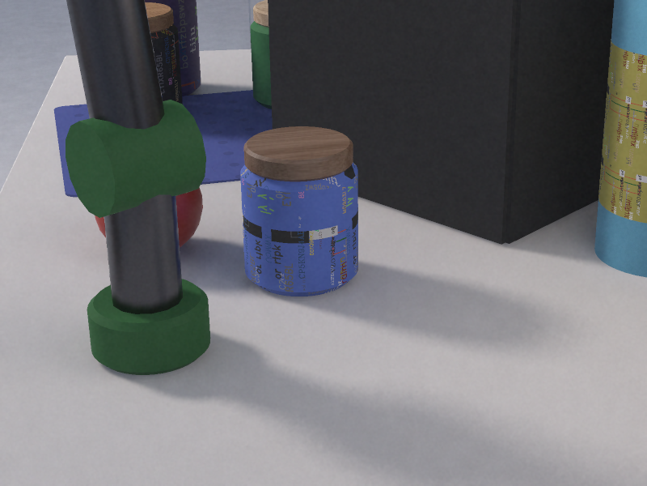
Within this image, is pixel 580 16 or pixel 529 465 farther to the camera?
pixel 580 16

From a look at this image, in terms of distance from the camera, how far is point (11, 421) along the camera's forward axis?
2.227 ft

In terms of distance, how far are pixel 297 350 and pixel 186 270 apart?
145mm

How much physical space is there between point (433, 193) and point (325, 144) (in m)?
0.145

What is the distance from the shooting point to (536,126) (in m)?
0.873

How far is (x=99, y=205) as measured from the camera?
68.8 centimetres

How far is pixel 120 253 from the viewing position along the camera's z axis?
70.8 centimetres

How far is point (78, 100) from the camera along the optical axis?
1248 millimetres

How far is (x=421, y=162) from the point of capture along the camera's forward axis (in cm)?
92.0

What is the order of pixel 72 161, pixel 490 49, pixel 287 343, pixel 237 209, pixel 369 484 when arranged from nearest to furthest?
pixel 369 484 → pixel 72 161 → pixel 287 343 → pixel 490 49 → pixel 237 209

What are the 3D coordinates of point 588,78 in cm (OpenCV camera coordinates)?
(19.8, -12.3, 90.6)

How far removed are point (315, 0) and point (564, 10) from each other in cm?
20.0

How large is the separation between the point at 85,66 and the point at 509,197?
0.340 m

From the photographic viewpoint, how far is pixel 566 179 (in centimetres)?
92.2

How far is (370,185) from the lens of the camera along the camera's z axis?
968 millimetres

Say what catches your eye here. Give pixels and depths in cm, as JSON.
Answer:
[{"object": "jar", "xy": [300, 211], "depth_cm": 78.7}]

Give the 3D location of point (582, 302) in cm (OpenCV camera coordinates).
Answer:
(17.2, 4.0, 80.3)

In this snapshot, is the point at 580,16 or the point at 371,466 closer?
the point at 371,466
